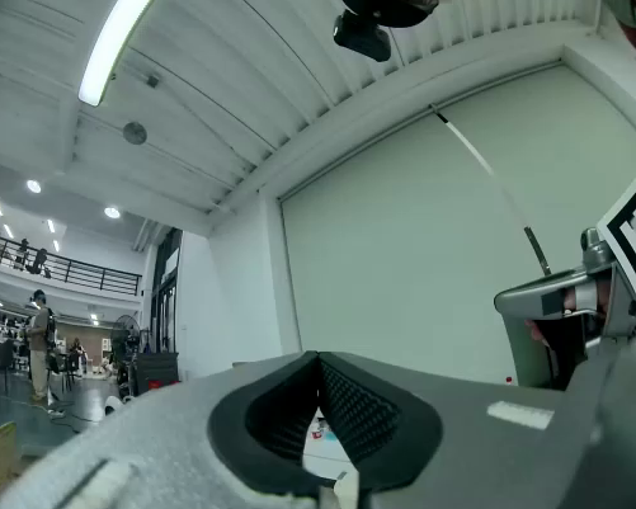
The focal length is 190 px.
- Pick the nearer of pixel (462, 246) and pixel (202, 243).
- Pixel (462, 246)
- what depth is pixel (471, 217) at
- 97cm
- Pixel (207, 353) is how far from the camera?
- 184cm
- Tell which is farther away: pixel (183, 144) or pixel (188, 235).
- Pixel (188, 235)
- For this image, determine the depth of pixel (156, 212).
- 178cm
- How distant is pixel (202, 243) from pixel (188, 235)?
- 80cm
